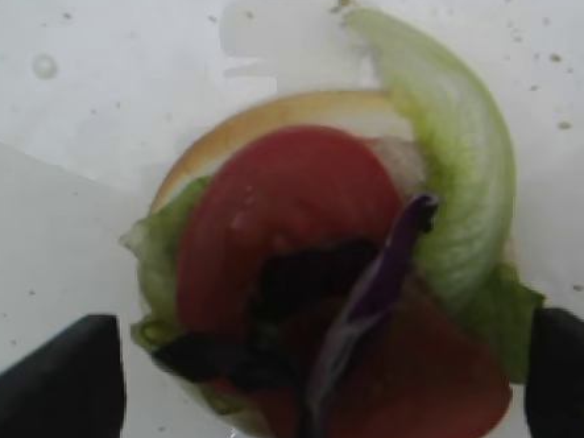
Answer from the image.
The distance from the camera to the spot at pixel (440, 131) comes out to 13.9 centimeters.
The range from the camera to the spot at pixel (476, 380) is 14.5 centimeters.
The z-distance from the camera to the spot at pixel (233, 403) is 15.8 centimeters.
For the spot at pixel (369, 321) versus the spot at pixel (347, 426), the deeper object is the spot at pixel (347, 426).
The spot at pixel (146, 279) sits 14.6 centimeters from the camera.
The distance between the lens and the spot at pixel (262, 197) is 13.8 centimeters.
